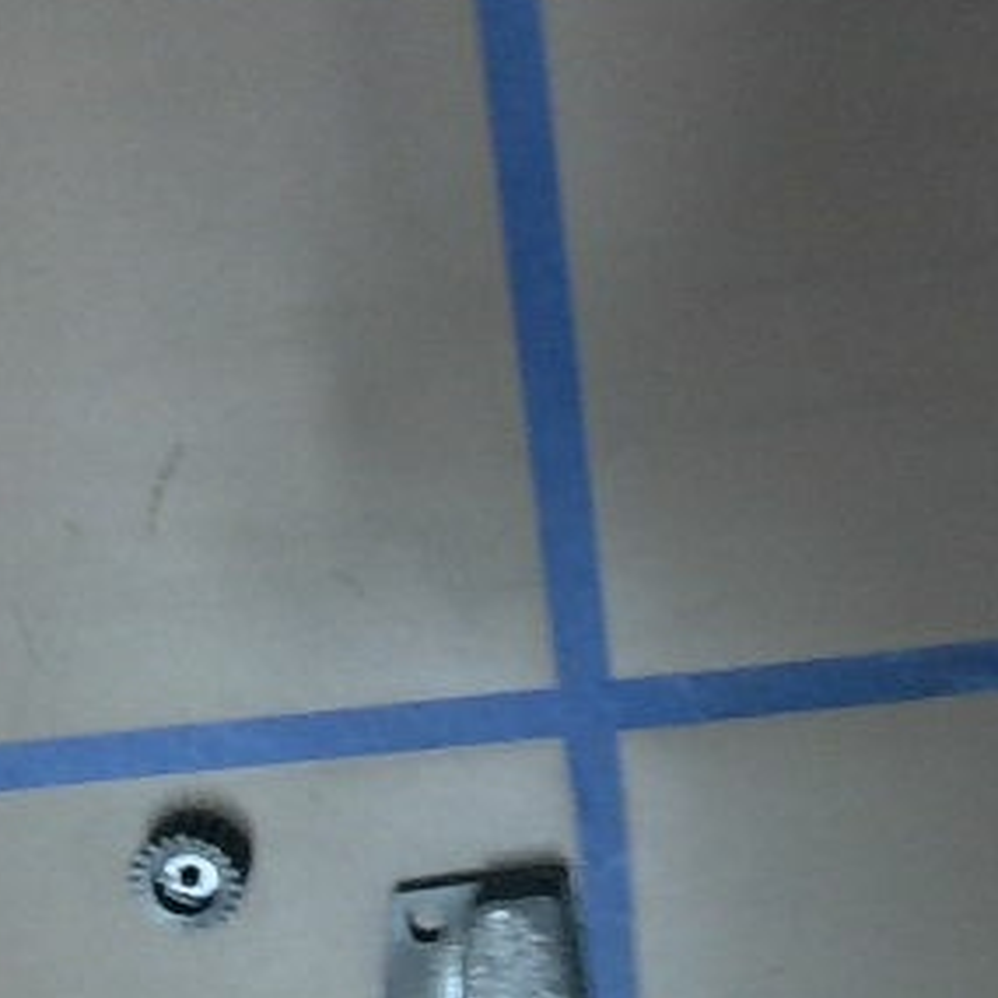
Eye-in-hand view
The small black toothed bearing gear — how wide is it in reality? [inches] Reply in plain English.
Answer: In reality, the small black toothed bearing gear is 0.9 inches wide.
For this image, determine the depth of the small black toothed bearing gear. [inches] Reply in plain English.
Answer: The small black toothed bearing gear sits 12.2 inches from the camera.
